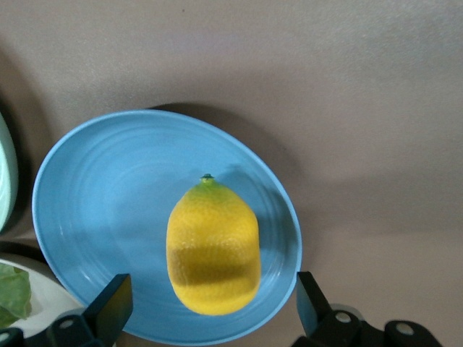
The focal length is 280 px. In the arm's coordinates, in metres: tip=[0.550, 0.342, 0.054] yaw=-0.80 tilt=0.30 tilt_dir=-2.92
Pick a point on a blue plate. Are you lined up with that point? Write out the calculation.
Blue plate: pixel (111, 181)
Going straight down, the gripper lands at: (214, 276)
Gap right in the image ≈ -0.089 m
Gap up in the image ≈ 0.035 m
Image right, in the arm's axes = (cos(yaw), sin(yaw)) = (cos(-0.80), sin(-0.80)) = (0.697, -0.717)
Image up, in the arm's axes = (-sin(yaw), cos(yaw)) = (0.717, 0.697)
Move = gap right × image right + gap up × image up = -0.089 × (0.697, -0.717) + 0.035 × (0.717, 0.697) = (-0.037, 0.088) m
Goal = tip + move = (0.550, 0.342) + (-0.037, 0.088) = (0.513, 0.430) m
Length of the move = √((-0.037)² + 0.088²) = 0.095 m
Lined up (within 0.02 m)? 0.095 ≥ 0.02, so no
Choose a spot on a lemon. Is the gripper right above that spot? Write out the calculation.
Lemon: pixel (213, 228)
Going straight down, the gripper lands at: (214, 276)
Gap right in the image ≈ -0.003 m
Gap up in the image ≈ 0.028 m
Image right, in the arm's axes = (cos(yaw), sin(yaw)) = (cos(-0.80), sin(-0.80)) = (0.697, -0.717)
Image up, in the arm's axes = (-sin(yaw), cos(yaw)) = (0.717, 0.697)
Move = gap right × image right + gap up × image up = -0.003 × (0.697, -0.717) + 0.028 × (0.717, 0.697) = (0.018, 0.022) m
Goal = tip + move = (0.550, 0.342) + (0.018, 0.022) = (0.568, 0.364) m
Length of the move = √(0.018² + 0.022²) = 0.028 m
Lined up (within 0.02 m)? 0.028 ≥ 0.02, so no
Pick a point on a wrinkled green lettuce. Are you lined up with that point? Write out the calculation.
Wrinkled green lettuce: pixel (15, 285)
Going straight down, the gripper lands at: (214, 276)
Gap right in the image ≈ -0.211 m
Gap up in the image ≈ -0.082 m
Image right, in the arm's axes = (cos(yaw), sin(yaw)) = (cos(-0.80), sin(-0.80)) = (0.697, -0.717)
Image up, in the arm's axes = (-sin(yaw), cos(yaw)) = (0.717, 0.697)
Move = gap right × image right + gap up × image up = -0.211 × (0.697, -0.717) + (-0.082) × (0.717, 0.697) = (-0.206, 0.094) m
Goal = tip + move = (0.550, 0.342) + (-0.206, 0.094) = (0.344, 0.436) m
Length of the move = √((-0.206)² + 0.094²) = 0.226 m
Lined up (within 0.02 m)? 0.226 ≥ 0.02, so no
